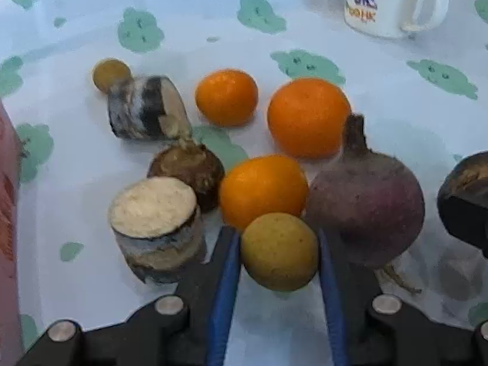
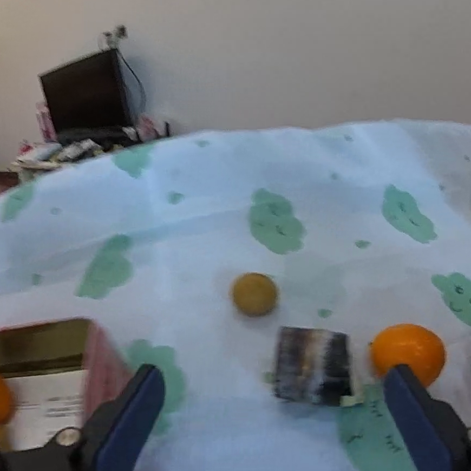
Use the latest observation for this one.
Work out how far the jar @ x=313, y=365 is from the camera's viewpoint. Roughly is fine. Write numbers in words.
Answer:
fourteen centimetres
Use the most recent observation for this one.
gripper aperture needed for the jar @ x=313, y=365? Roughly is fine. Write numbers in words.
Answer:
three centimetres
